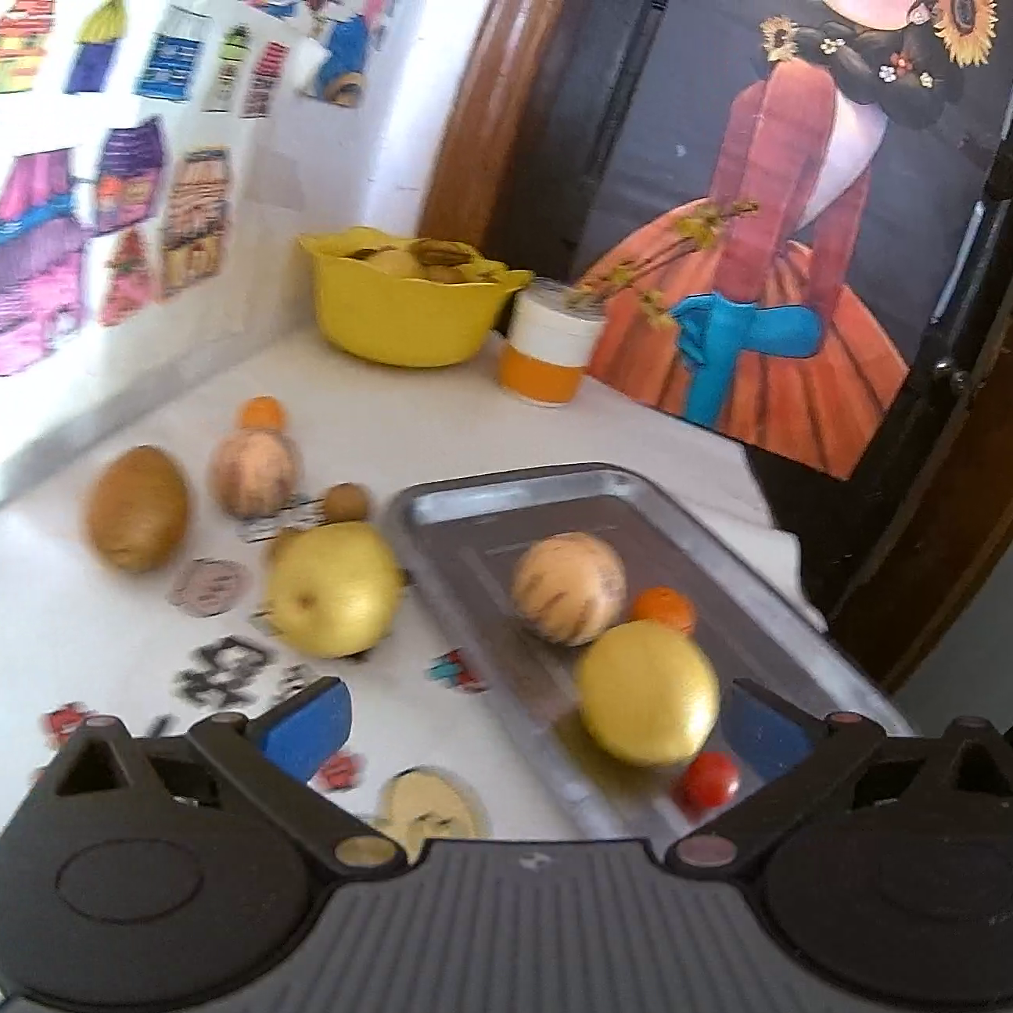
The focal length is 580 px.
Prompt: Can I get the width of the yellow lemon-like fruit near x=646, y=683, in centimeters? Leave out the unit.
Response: 5.7

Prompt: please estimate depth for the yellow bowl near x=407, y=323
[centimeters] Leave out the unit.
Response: 44.9

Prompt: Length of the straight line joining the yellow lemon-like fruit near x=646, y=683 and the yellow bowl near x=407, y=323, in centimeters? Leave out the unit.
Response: 36.2

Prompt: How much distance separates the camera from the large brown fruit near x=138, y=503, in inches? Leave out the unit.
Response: 8.2

